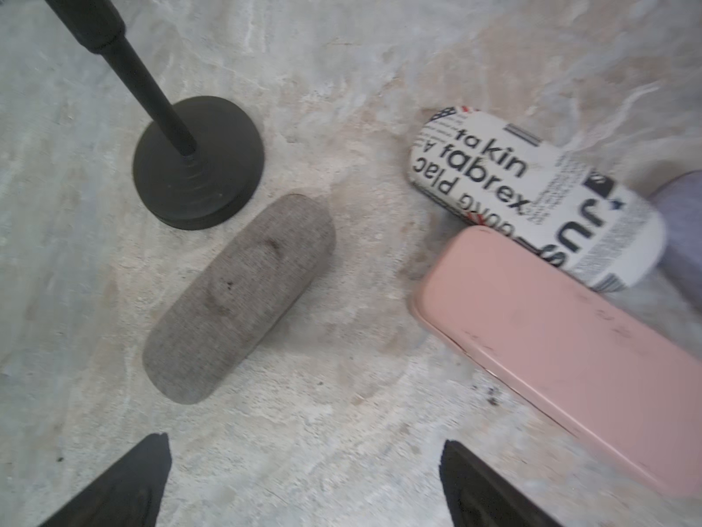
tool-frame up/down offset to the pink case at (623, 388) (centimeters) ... down: 3.4
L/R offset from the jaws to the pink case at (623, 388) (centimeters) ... right: 17.1
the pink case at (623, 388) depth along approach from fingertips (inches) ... 2.1
